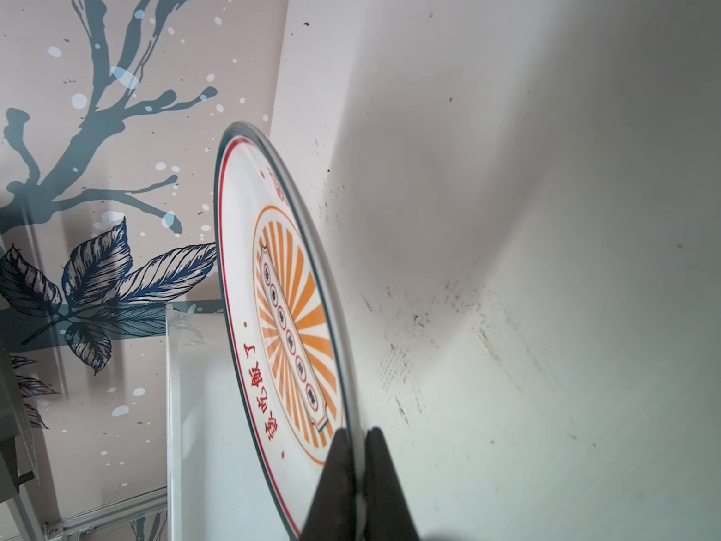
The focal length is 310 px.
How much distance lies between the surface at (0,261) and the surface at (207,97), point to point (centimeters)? 38.4 cm
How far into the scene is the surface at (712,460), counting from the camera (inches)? 4.1 in
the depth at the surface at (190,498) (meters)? 0.337 m
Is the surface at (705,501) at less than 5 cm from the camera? no
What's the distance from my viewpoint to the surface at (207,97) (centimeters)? 46.1 cm
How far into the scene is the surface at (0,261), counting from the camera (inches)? 18.1 in
